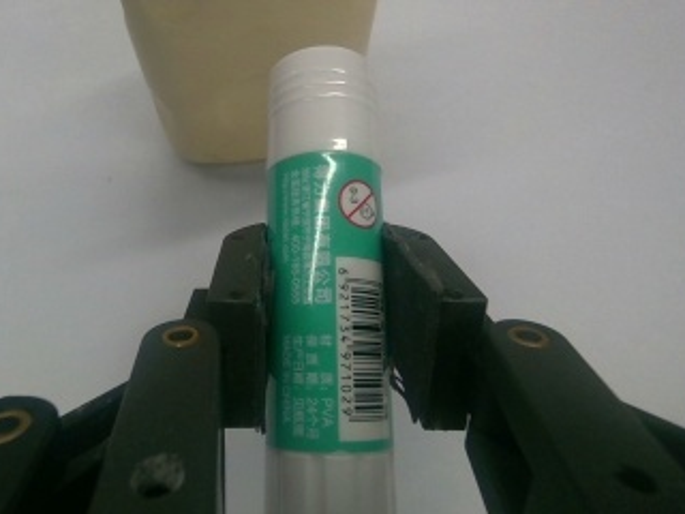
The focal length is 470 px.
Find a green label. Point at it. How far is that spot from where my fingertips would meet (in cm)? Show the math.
Where the fingertips would meet: pixel (317, 265), depth ≈ 11.2 cm
Green label: pixel (328, 401), depth ≈ 8.7 cm
Forward = object depth - fingertip depth = 8.7 - 11.2 = -2.5 cm
Right of the fingertips ≈ 0.0 cm
Down from the fingertips ≈ 2.5 cm
Total distance = √(forward² + right² + down²) = √((-2.5)² + 0.0² + 2.5²) = 3.5 cm
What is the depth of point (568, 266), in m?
0.189
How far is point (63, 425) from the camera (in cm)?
6.4
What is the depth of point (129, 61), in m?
0.239
